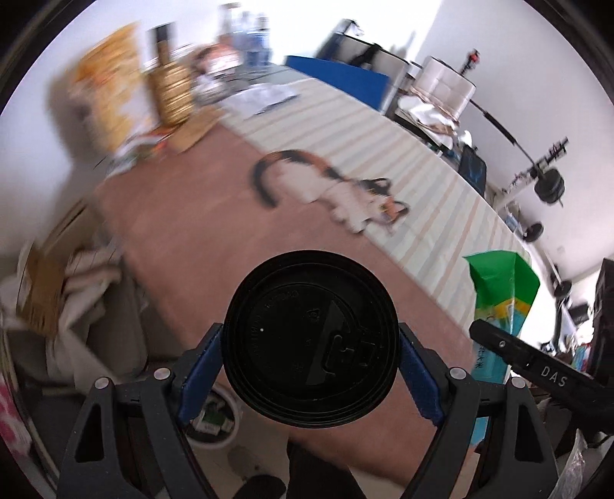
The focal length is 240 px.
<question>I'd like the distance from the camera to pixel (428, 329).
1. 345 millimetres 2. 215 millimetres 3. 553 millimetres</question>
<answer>1. 345 millimetres</answer>
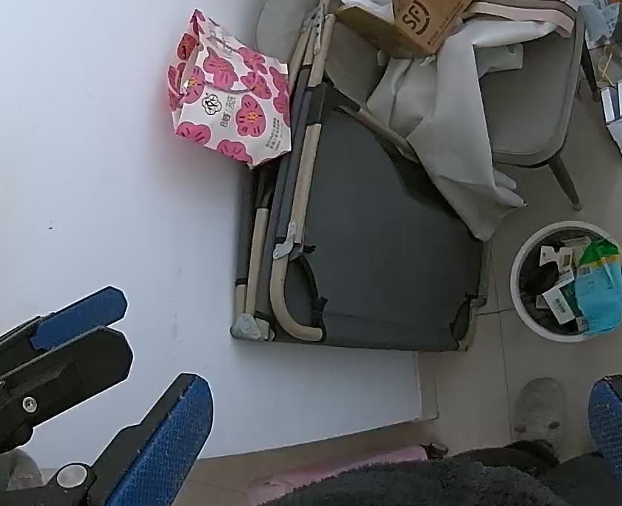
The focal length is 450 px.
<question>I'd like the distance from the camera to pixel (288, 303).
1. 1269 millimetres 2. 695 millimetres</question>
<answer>2. 695 millimetres</answer>
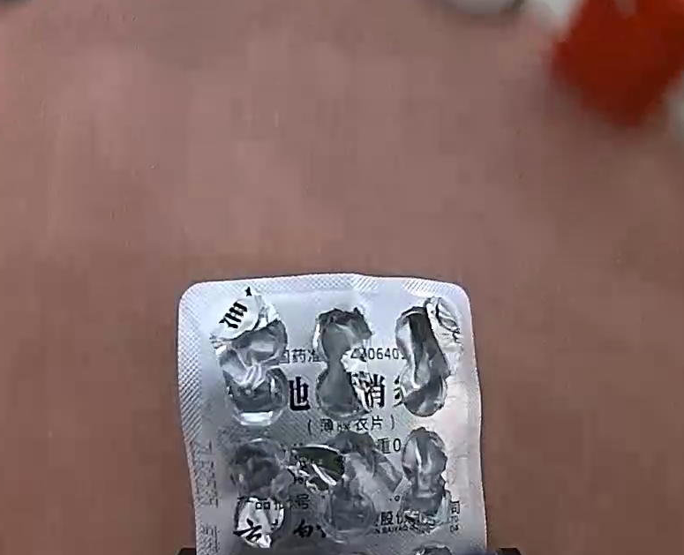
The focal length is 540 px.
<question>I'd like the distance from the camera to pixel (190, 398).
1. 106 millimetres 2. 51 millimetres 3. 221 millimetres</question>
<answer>1. 106 millimetres</answer>
